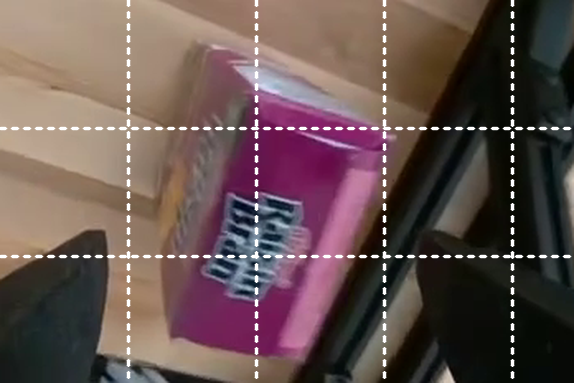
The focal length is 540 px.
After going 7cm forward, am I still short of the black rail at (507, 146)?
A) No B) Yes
B) Yes
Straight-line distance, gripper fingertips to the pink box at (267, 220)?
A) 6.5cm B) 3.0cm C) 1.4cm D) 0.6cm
B) 3.0cm
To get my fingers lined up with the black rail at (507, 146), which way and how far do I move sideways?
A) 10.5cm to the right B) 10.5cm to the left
A) 10.5cm to the right
